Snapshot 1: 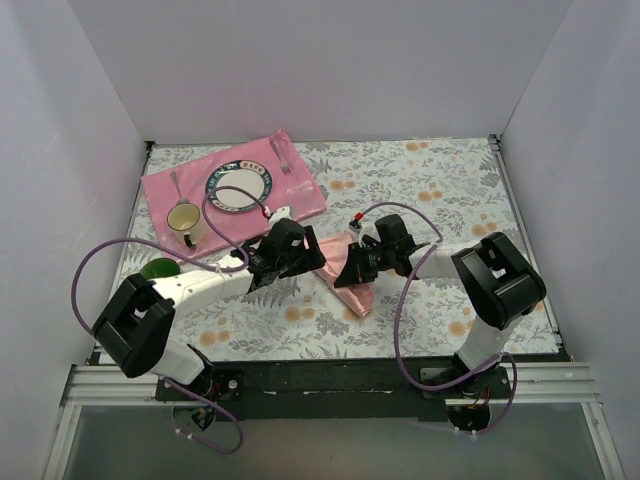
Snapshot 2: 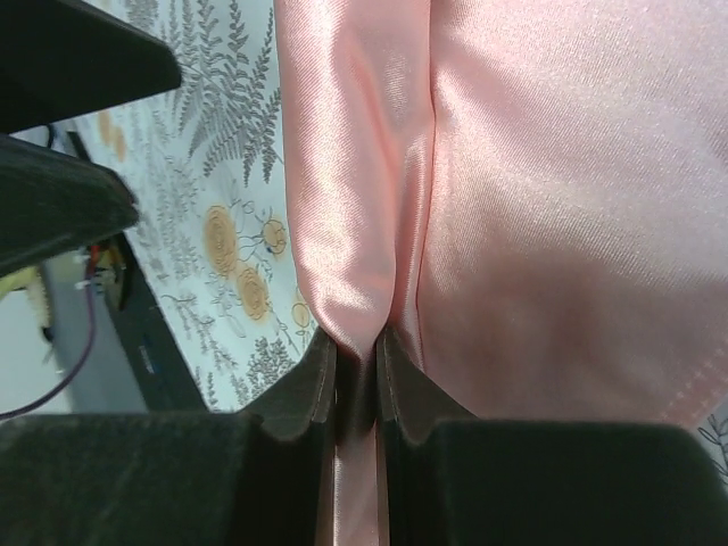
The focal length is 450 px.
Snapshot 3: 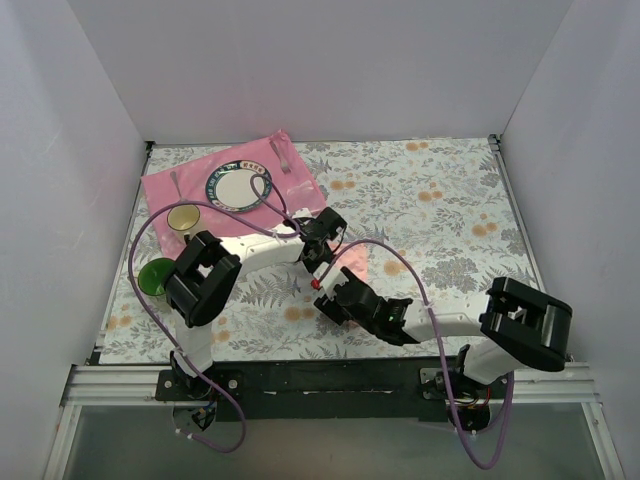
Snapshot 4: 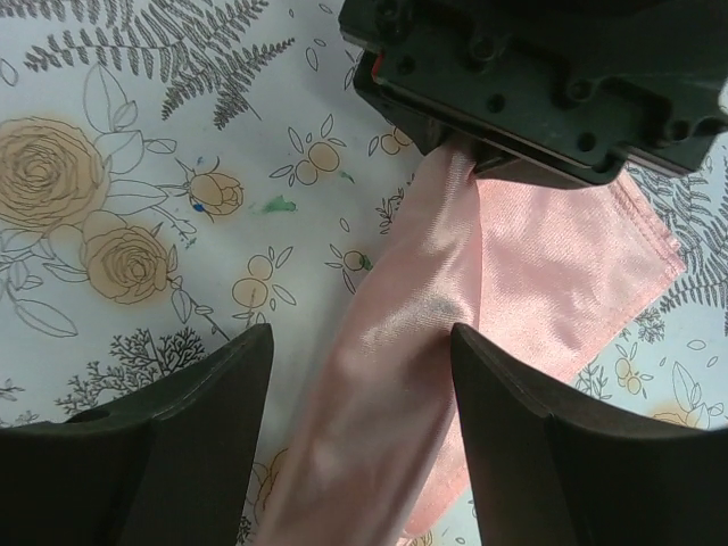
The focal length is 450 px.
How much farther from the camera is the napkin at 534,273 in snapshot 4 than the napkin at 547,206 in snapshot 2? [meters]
0.09

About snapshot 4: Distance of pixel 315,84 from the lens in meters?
0.18

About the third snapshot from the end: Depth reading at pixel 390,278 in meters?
0.13

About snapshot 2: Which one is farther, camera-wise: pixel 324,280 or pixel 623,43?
pixel 324,280

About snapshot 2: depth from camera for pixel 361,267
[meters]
0.12

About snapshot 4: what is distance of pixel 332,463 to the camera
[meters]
0.15

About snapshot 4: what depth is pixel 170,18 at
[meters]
0.17

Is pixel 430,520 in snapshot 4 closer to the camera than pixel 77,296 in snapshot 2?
yes

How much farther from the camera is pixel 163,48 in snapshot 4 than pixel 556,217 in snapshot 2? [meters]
0.05

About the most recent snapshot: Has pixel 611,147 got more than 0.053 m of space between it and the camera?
yes

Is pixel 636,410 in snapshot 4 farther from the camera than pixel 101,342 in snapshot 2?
no

